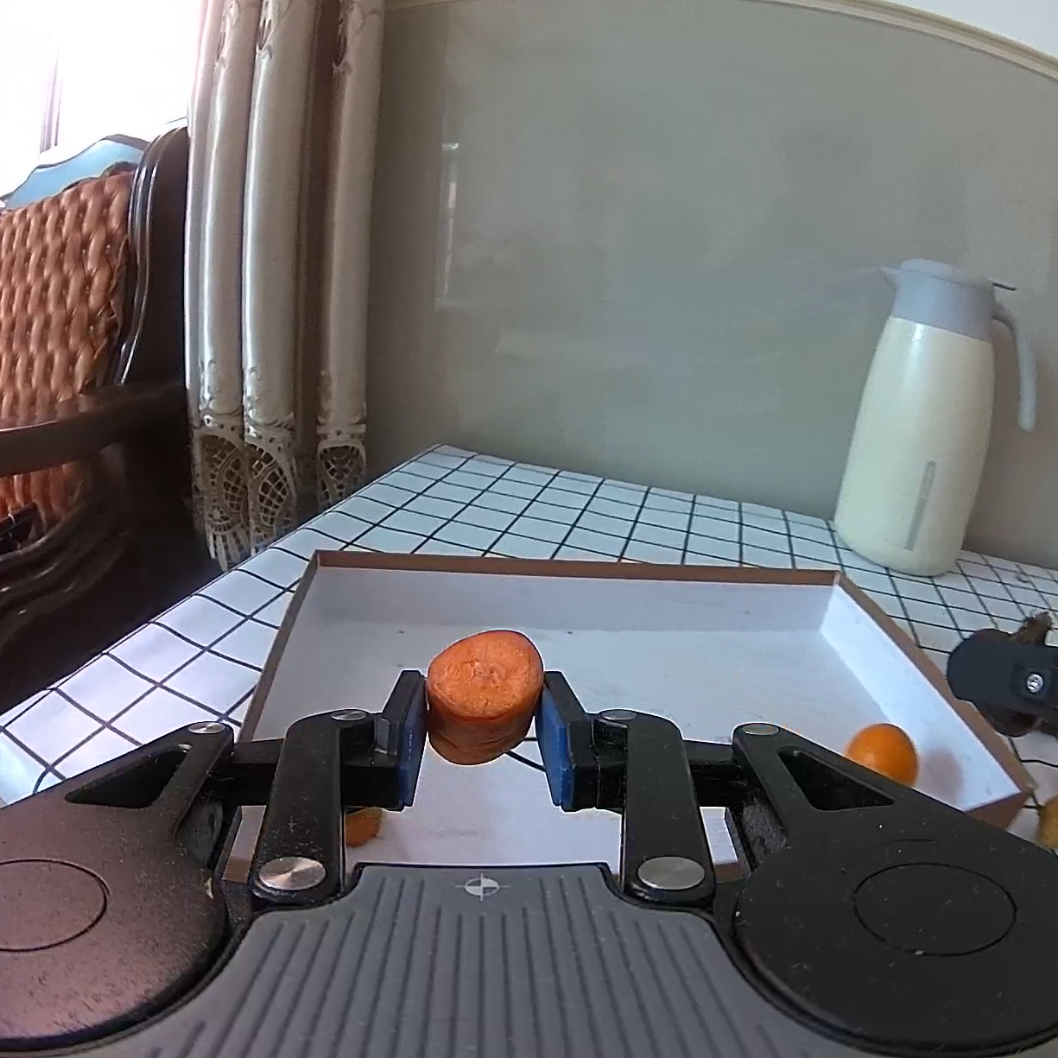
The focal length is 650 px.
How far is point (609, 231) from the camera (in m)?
0.596
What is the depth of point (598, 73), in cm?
53.9
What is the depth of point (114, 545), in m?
0.685
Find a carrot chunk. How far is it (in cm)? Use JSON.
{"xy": [484, 696], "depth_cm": 13.8}
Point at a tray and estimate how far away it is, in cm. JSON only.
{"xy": [880, 627], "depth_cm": 32.8}
